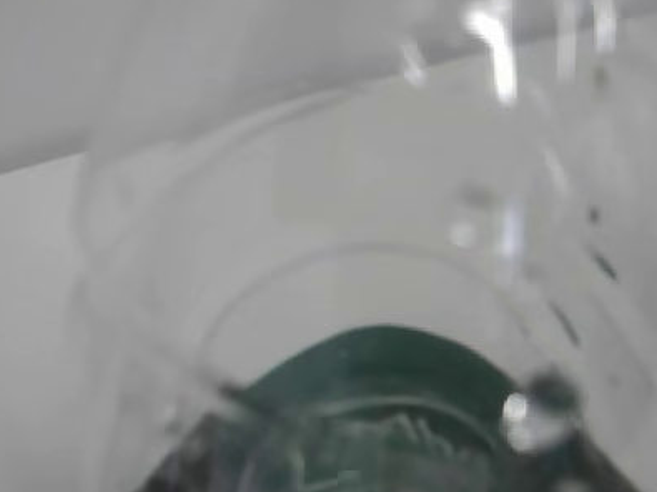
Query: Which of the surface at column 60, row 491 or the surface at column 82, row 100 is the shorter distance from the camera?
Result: the surface at column 60, row 491
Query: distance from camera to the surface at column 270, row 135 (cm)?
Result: around 32.5 cm
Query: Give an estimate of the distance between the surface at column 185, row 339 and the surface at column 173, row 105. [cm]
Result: around 11.6 cm
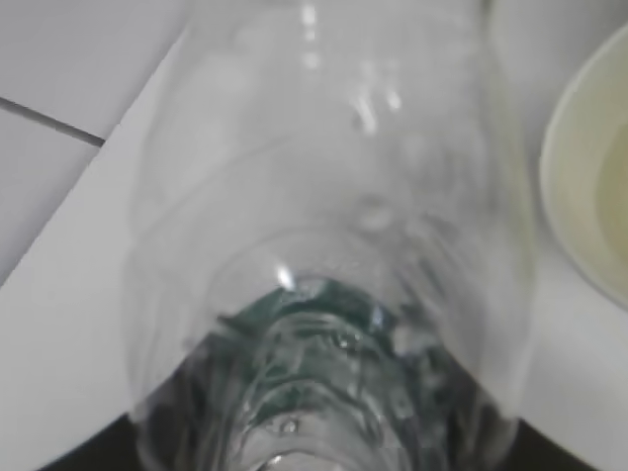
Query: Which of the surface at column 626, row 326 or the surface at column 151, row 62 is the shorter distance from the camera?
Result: the surface at column 626, row 326
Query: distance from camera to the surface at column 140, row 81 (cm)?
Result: around 39.9 cm
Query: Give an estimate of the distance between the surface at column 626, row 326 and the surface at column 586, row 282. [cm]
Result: around 2.2 cm
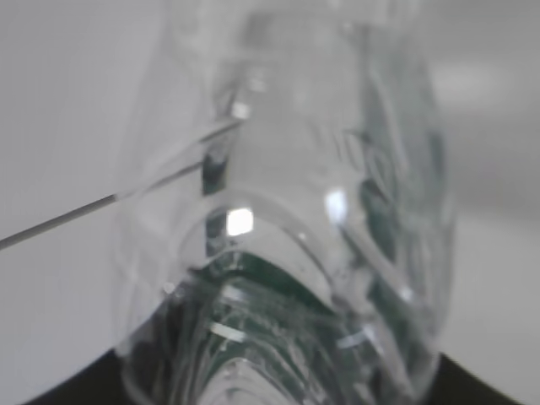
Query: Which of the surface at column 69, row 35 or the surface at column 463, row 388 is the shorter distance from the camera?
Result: the surface at column 463, row 388
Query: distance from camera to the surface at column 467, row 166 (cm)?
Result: around 22.9 cm
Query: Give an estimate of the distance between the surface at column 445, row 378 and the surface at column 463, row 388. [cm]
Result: around 0.3 cm
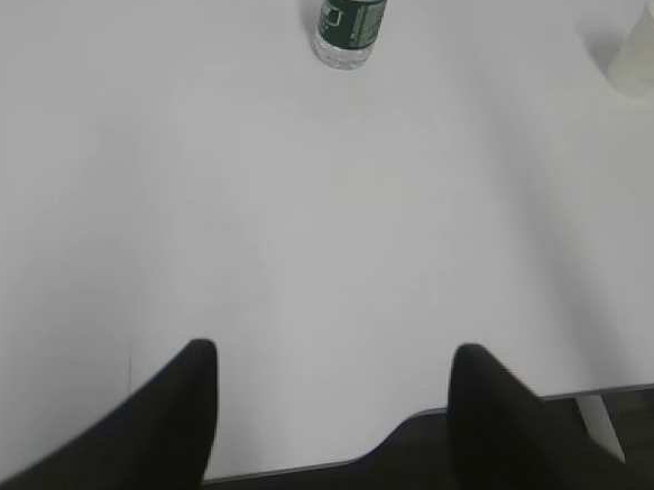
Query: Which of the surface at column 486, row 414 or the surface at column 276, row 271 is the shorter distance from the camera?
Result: the surface at column 486, row 414
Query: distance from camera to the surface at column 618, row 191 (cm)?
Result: around 50.9 cm
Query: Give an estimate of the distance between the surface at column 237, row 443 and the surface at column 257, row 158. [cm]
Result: around 22.5 cm
